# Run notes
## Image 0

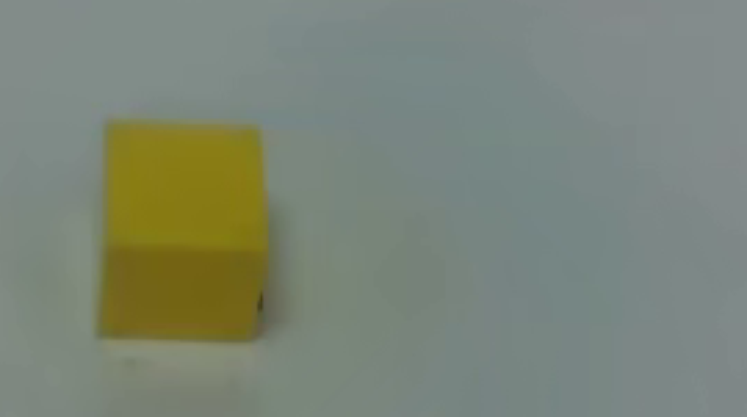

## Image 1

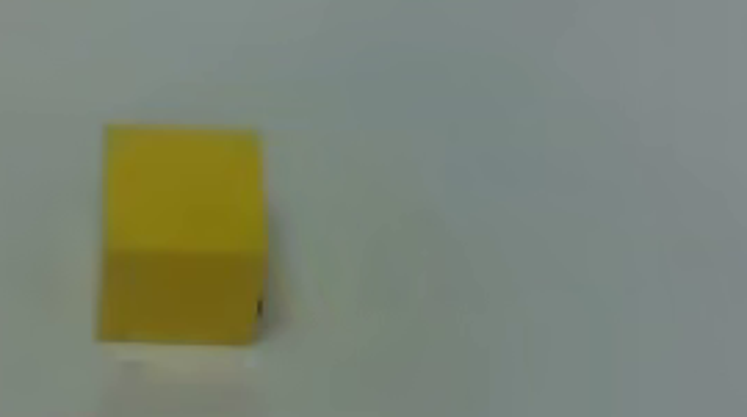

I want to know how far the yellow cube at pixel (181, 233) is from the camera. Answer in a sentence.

Relative to the camera, the yellow cube at pixel (181, 233) sits at a depth of 40.4 cm.

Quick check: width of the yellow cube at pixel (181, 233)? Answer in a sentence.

To fit around the yellow cube at pixel (181, 233), the fingers should spread 3.9 cm.

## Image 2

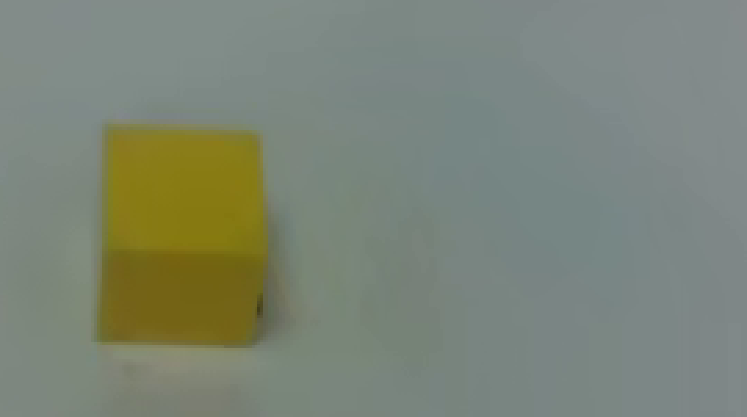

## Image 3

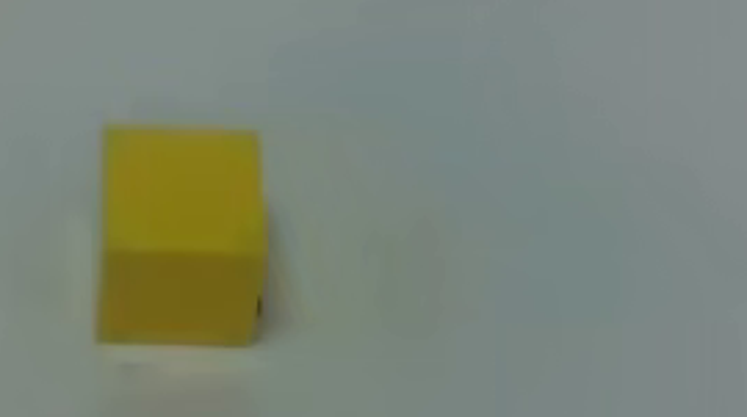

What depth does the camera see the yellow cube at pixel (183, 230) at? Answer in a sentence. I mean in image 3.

As far as I can tell, the yellow cube at pixel (183, 230) is 40.6 cm from the camera.

